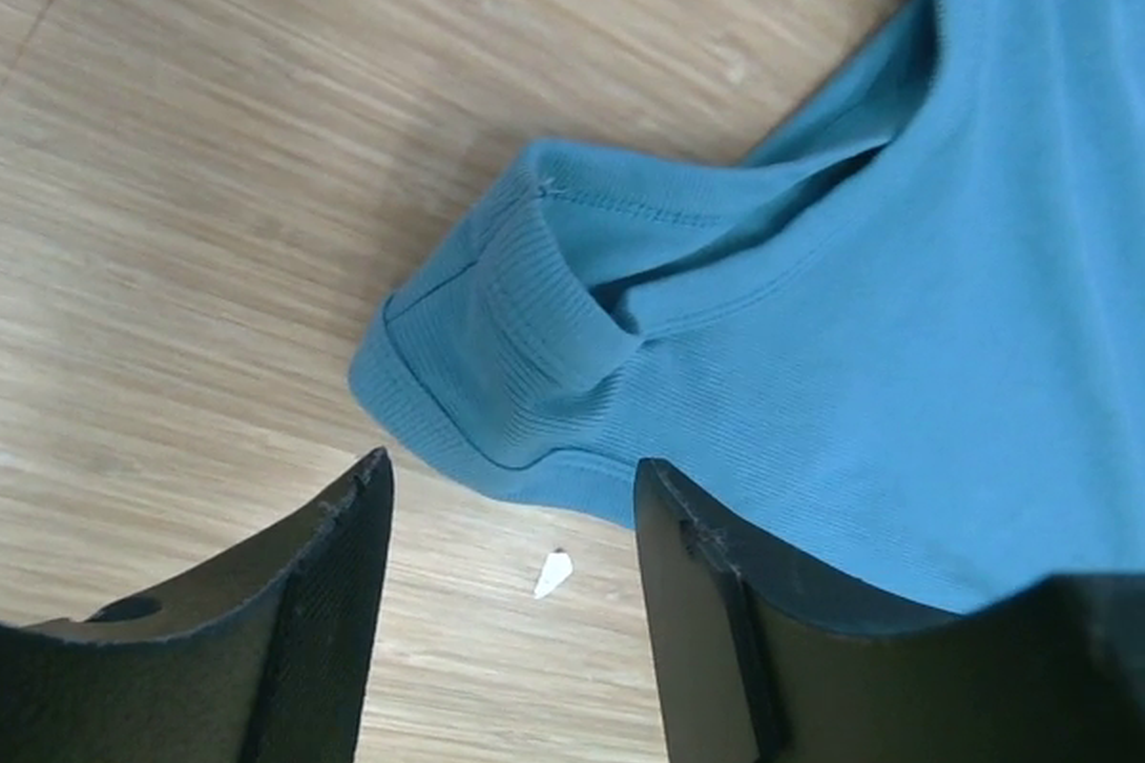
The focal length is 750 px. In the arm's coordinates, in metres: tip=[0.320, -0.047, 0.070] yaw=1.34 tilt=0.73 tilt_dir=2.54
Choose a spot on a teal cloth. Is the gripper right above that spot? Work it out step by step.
Teal cloth: pixel (871, 327)
Where the gripper would land: (470, 421)
Offset right in the image ≈ 0.139 m
Offset up in the image ≈ 0.015 m
Image right, in the arm's axes = (cos(yaw), sin(yaw)) = (cos(1.34), sin(1.34)) = (0.229, 0.973)
Image up, in the arm's axes = (-sin(yaw), cos(yaw)) = (-0.973, 0.229)
Move = offset right · image right + offset up · image up = 0.139 · (0.229, 0.973) + 0.015 · (-0.973, 0.229) = (0.017, 0.139) m
Target = tip + move = (0.320, -0.047) + (0.017, 0.139) = (0.337, 0.092) m
Distance to move = √(0.017² + 0.139²) = 0.140 m
Lined up (within 0.02 m)? 0.140 ≥ 0.02, so no
